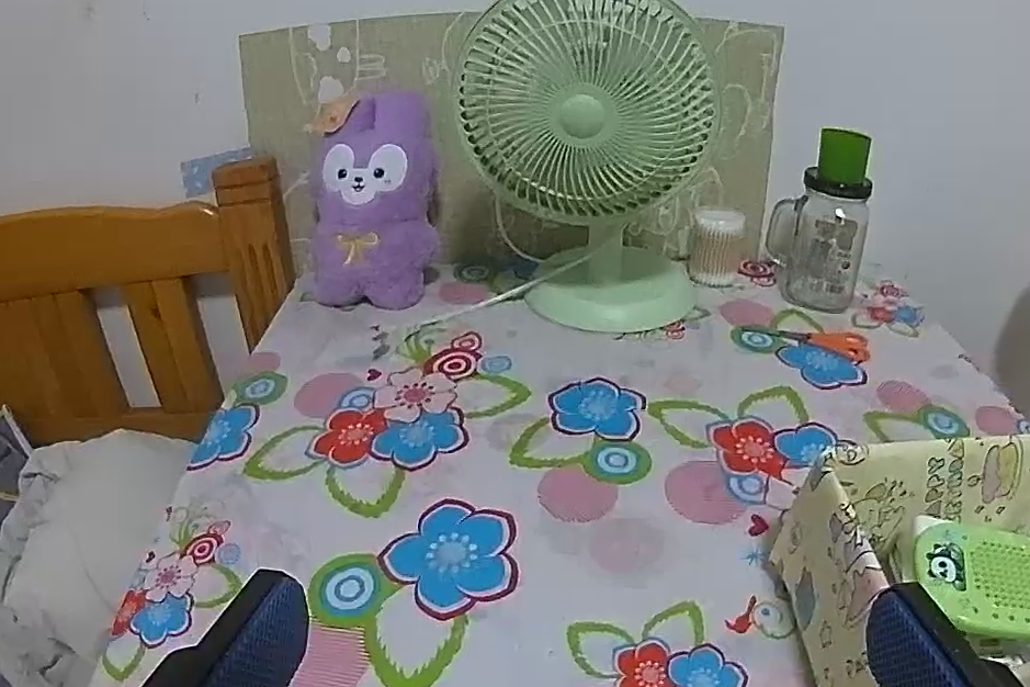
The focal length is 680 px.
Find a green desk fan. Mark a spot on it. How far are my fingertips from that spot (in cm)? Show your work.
Where the fingertips would meet: pixel (582, 560), depth ≈ 13.1 cm
Green desk fan: pixel (585, 100), depth ≈ 47.7 cm
Ahead = object depth - fingertip depth = 47.7 - 13.1 = 34.6 cm
Right of the fingertips ≈ 0.1 cm
Down from the fingertips ≈ -24.8 cm
Straight-line distance = √(ahead² + right² + down²) = √(34.6² + 0.1² + (-24.8)²) = 42.6 cm
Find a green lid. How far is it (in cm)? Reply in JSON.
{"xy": [840, 149], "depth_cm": 60.5}
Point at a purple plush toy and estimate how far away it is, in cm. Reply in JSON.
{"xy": [377, 238], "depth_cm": 63.7}
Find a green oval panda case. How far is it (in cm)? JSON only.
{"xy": [999, 585], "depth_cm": 28.0}
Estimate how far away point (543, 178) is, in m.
0.530
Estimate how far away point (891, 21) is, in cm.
65.6
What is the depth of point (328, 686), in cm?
31.7
